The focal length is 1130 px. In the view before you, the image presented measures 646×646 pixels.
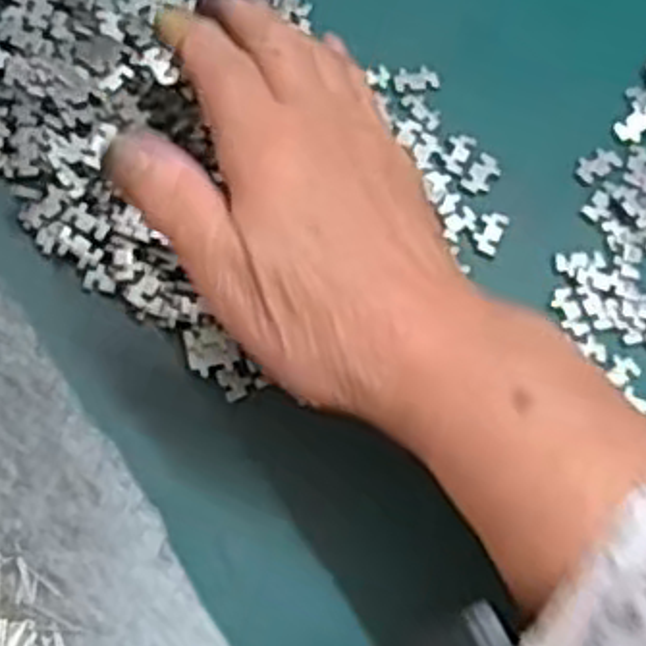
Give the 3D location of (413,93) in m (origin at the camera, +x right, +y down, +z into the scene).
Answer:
(0.036, -0.090, 0.441)

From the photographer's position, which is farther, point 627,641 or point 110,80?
point 110,80

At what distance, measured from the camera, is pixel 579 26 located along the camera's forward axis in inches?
18.31

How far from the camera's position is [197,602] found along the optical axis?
1.157 feet

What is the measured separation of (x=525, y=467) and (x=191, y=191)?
4.80 inches

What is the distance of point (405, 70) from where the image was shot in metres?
0.45

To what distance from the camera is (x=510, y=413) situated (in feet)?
1.00

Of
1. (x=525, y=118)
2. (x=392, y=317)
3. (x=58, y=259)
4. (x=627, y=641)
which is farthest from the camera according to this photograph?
(x=525, y=118)

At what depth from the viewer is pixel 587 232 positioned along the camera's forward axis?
1.387ft

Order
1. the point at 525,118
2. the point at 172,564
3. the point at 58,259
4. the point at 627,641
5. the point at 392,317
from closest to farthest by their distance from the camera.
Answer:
the point at 627,641 < the point at 392,317 < the point at 172,564 < the point at 58,259 < the point at 525,118

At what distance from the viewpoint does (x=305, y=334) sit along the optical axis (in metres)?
0.32

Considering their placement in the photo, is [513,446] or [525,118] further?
[525,118]

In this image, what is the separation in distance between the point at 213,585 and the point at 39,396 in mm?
84

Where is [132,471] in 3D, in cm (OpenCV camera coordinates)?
(-6.1, 4.7, 36.6)

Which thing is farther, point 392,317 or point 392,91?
point 392,91

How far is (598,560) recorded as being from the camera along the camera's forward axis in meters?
0.29

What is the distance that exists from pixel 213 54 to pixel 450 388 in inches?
5.31

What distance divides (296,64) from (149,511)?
151 mm

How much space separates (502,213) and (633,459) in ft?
0.48

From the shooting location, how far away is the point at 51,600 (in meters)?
0.35

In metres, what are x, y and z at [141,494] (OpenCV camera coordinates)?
(-0.058, 0.054, 0.363)

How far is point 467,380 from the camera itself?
0.31 m

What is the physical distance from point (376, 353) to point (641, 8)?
238 mm
